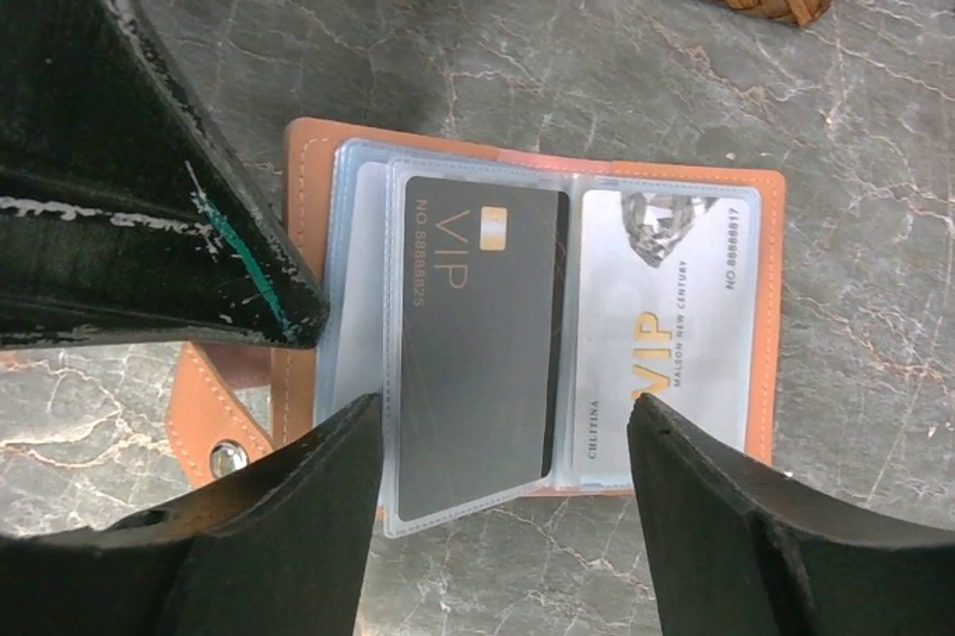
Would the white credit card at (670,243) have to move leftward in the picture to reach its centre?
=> Yes
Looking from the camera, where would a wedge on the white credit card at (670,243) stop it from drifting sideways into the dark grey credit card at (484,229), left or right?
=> Left
